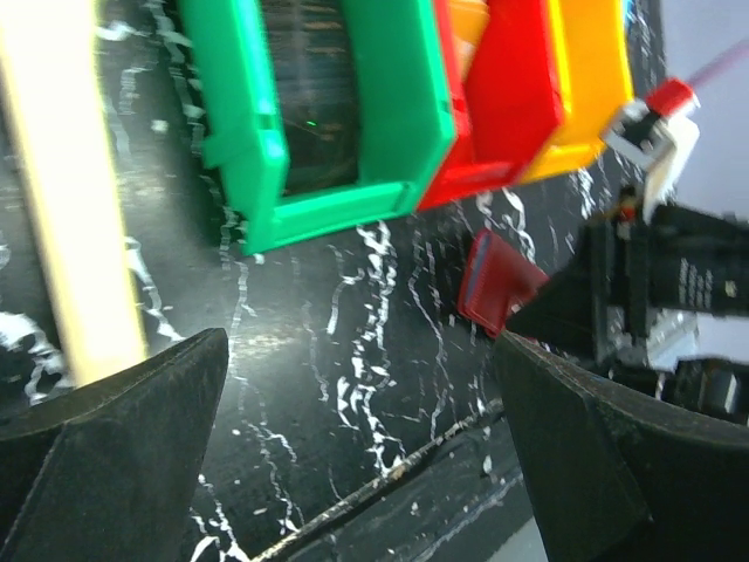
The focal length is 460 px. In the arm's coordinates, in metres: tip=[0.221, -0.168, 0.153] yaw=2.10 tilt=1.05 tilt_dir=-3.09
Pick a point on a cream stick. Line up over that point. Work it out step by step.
Cream stick: pixel (64, 198)
Going straight down, the gripper lands at: (208, 317)
Offset right in the picture ≈ -0.073 m
Offset up in the picture ≈ 0.054 m
Picture right, in the arm's axes = (cos(yaw), sin(yaw)) = (cos(2.10), sin(2.10)) = (-0.505, 0.863)
Picture up, in the arm's axes = (-sin(yaw), cos(yaw)) = (-0.863, -0.505)
Move = offset right × picture right + offset up × picture up = -0.073 × (-0.505, 0.863) + 0.054 × (-0.863, -0.505) = (-0.010, -0.090) m
Target = tip + move = (0.221, -0.168) + (-0.010, -0.090) = (0.211, -0.258) m
Length of the move = √((-0.010)² + (-0.090)²) = 0.091 m
Lined up to begin with (within 0.02 m)? 0.091 ≥ 0.02, so no
